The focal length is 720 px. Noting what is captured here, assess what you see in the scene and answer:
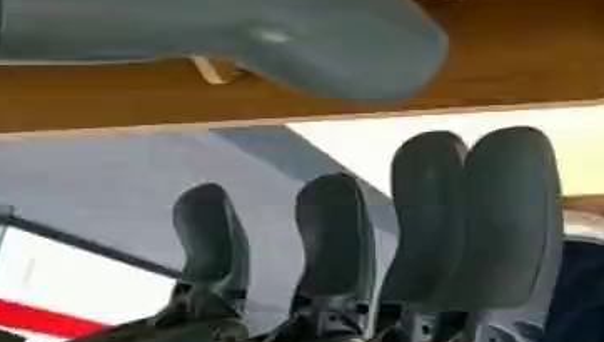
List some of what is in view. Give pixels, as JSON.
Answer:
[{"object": "box", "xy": [277, 84]}]

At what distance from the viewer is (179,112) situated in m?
0.239

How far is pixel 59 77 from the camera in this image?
0.854ft

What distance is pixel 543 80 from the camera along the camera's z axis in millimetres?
197

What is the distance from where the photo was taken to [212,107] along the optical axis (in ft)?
0.774

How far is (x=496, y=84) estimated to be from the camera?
0.668 ft

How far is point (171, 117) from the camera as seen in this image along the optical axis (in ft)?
0.786
